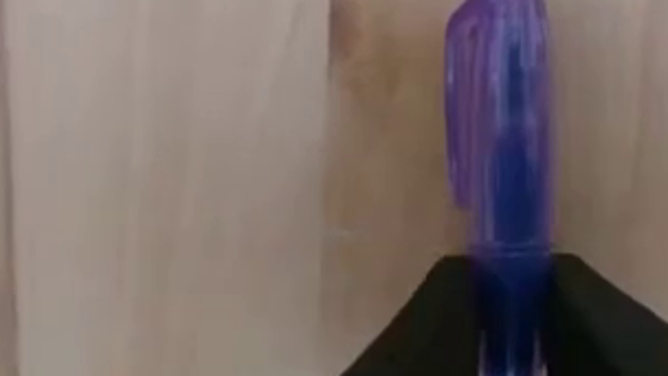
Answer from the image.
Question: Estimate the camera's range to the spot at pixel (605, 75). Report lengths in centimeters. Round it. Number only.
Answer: 9

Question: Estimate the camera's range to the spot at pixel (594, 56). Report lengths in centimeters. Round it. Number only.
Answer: 9

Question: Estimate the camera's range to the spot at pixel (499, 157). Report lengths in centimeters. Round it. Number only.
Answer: 9

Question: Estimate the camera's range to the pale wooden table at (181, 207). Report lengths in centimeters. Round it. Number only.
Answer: 10

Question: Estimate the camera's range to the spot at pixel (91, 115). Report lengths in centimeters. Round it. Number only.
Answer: 10

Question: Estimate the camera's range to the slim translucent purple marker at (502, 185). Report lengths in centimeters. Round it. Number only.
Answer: 9

